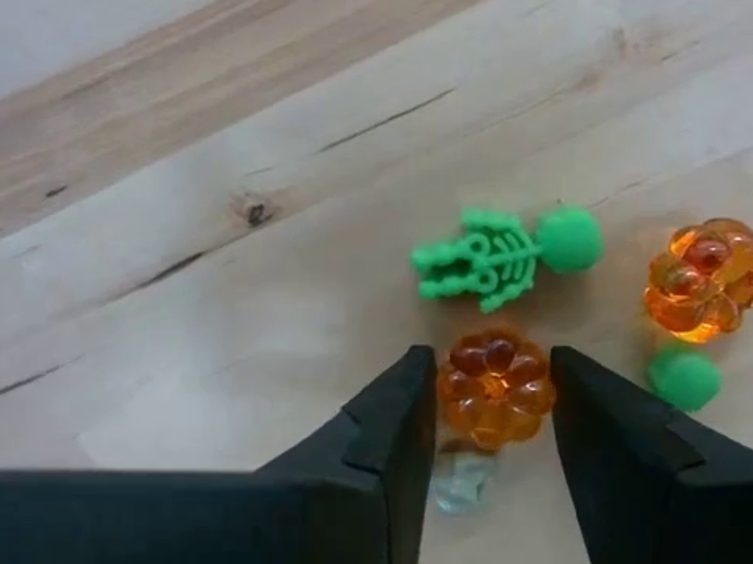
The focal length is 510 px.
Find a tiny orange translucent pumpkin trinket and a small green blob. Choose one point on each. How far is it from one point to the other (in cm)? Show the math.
Tiny orange translucent pumpkin trinket: pixel (711, 270), depth ≈ 8.7 cm
Small green blob: pixel (682, 373), depth ≈ 9.3 cm
Gap across the image ≈ 1.9 cm
Depth gap = 9.3 − 8.7 = 0.6 cm
Total distance = √(gap across the image² + depth gap²) = √(1.9² + 0.6²) = 2.0 cm
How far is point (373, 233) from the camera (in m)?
0.091
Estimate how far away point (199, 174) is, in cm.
8.9
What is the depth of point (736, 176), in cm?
8.6
